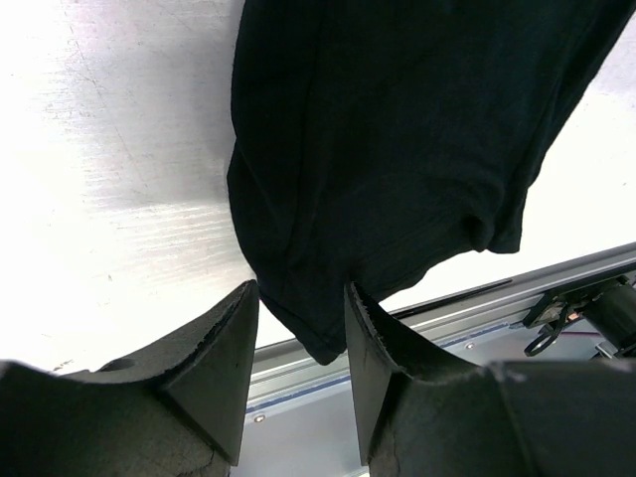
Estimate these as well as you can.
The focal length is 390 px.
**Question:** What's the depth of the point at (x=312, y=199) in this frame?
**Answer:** 167 mm

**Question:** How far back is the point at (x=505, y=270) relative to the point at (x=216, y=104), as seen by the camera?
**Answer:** 195 mm

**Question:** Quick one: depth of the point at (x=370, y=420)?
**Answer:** 82 mm

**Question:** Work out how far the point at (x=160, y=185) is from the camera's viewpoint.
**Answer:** 154 mm

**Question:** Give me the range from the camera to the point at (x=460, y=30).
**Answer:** 138 mm

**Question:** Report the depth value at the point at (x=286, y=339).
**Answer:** 279 mm

